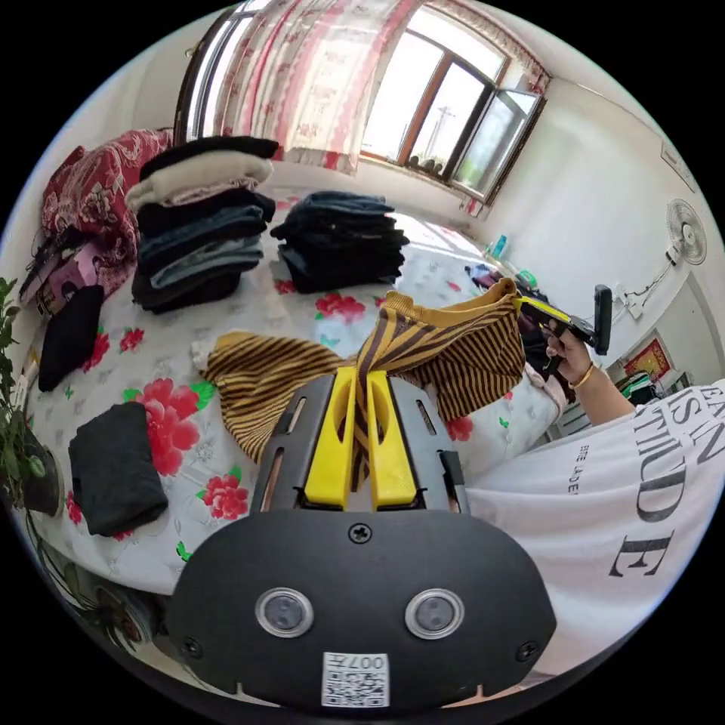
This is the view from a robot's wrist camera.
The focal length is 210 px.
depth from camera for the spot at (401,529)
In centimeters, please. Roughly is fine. 5
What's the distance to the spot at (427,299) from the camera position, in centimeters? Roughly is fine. 79
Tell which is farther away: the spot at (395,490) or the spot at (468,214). spot at (468,214)
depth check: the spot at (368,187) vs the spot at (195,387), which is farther spot at (368,187)
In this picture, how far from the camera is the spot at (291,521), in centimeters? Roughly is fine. 5
